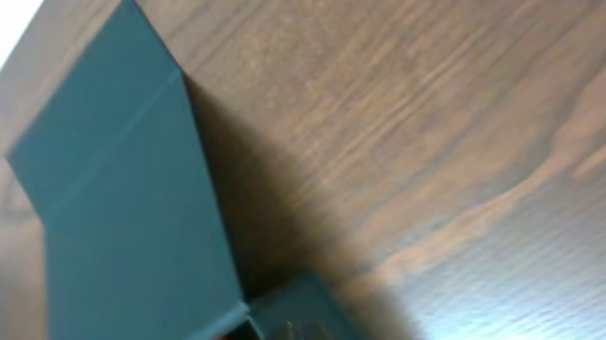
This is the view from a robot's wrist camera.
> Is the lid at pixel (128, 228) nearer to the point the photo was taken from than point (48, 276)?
Yep
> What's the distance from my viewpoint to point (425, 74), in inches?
Approx. 10.5 inches
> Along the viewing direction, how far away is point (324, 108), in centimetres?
Approx. 29.3 centimetres
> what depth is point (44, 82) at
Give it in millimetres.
Approx. 397 millimetres
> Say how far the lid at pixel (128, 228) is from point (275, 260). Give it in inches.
Approx. 4.1 inches
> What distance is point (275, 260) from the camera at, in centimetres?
Approx. 31.5 centimetres
